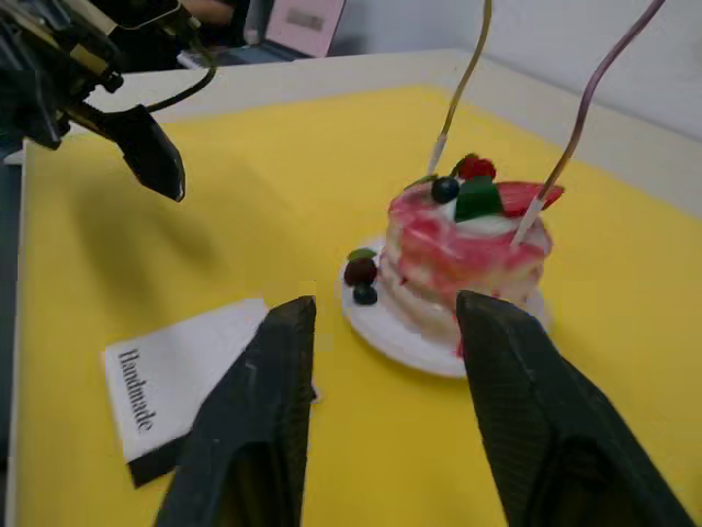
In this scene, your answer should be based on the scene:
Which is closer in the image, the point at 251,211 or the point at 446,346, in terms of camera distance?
the point at 446,346

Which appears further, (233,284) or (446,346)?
(233,284)

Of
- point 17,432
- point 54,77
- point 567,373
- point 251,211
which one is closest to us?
point 567,373

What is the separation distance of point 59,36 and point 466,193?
0.717 feet

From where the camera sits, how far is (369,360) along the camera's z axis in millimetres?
226

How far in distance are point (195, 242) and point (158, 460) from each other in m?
0.156

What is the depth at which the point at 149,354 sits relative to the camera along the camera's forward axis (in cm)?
21.5

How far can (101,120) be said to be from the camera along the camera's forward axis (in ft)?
0.820

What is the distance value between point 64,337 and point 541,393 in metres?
0.243

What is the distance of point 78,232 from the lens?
11.70 inches

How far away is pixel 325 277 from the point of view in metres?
0.275

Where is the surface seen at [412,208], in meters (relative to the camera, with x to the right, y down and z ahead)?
(0.033, -0.026, 0.221)

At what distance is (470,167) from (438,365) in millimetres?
102

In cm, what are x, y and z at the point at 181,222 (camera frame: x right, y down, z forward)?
(-12.2, -2.7, 31.1)

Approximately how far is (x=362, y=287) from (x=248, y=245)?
9.6cm

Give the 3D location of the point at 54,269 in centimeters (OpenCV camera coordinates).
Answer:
(-18.5, 0.7, 26.6)

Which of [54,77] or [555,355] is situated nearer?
[555,355]

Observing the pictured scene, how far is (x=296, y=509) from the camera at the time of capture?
0.067 meters

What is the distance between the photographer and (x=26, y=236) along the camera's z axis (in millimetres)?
291

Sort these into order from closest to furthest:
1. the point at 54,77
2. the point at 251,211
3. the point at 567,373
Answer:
the point at 567,373 < the point at 54,77 < the point at 251,211

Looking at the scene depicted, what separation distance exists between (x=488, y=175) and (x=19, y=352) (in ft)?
0.842

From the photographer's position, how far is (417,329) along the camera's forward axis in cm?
22.2

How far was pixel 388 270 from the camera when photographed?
233mm
